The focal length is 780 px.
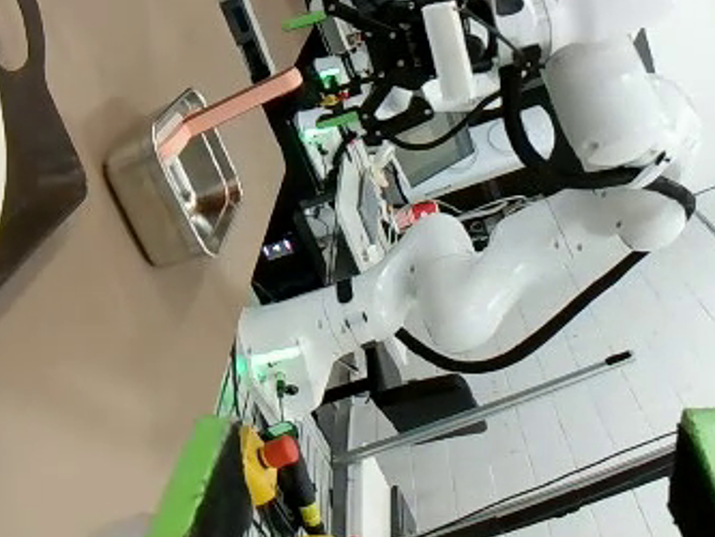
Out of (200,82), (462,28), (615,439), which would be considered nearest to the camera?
(462,28)

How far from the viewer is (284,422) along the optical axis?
3.933 feet

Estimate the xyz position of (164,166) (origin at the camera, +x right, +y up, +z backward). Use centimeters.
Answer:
(-15.4, 7.9, -60.4)

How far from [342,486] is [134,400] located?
0.93 m

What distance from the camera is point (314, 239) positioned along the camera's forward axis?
272.5 centimetres

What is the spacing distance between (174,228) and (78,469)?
0.776 ft

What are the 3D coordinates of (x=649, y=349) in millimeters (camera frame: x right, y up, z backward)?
(1505, -435, -3849)

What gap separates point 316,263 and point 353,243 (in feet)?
1.68

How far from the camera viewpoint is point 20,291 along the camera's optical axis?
0.46 meters

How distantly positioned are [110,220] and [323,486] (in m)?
0.85

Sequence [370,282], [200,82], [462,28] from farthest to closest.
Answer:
1. [370,282]
2. [200,82]
3. [462,28]

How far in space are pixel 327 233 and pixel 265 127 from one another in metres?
1.39

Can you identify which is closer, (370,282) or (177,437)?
(177,437)

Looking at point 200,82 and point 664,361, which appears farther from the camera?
point 664,361

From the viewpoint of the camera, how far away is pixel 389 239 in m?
2.91

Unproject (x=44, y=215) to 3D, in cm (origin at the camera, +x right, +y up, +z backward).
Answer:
(-20.3, 3.1, -47.8)

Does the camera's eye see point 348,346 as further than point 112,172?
Yes

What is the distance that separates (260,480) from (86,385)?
0.50 meters

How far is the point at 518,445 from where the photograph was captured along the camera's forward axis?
3.67 m

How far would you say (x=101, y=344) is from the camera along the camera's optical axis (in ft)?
1.75

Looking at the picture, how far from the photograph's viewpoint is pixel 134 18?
0.78 meters

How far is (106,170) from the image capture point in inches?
24.32

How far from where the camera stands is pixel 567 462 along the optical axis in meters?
3.42
